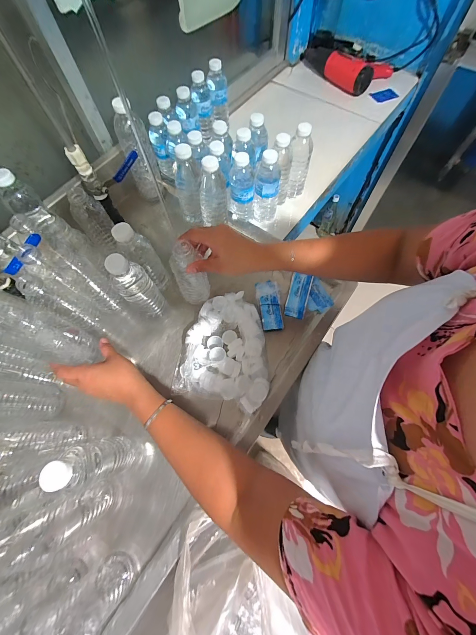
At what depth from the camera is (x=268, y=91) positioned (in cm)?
86.2

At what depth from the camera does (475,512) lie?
14.0cm

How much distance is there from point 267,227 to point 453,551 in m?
0.64

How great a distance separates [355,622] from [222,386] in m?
0.32

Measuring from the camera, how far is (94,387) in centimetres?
38.1

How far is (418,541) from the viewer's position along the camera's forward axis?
0.16 m

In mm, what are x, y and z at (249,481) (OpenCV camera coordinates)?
(13, 189, 296)

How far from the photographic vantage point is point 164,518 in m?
0.46

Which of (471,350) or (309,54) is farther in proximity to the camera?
(309,54)

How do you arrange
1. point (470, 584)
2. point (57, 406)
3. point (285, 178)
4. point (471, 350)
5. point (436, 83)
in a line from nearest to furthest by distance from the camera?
point (470, 584) < point (471, 350) < point (57, 406) < point (285, 178) < point (436, 83)

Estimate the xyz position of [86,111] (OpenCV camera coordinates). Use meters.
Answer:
(-0.312, -0.426, 0.530)

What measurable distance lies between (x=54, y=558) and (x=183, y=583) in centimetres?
21.7

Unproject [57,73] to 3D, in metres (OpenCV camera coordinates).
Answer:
(-0.339, -0.459, 0.482)

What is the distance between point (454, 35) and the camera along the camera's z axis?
0.76 meters

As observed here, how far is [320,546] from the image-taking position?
196 mm

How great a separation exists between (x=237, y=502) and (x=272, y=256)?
1.054 feet

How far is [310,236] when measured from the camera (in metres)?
1.64

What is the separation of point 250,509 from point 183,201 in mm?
553

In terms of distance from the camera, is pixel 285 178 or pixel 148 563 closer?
pixel 148 563

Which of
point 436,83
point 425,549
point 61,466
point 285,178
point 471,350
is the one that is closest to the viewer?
point 425,549

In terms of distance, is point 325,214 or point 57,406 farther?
point 325,214

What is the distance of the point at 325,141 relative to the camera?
88.6cm

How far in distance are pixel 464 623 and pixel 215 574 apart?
1.417 feet
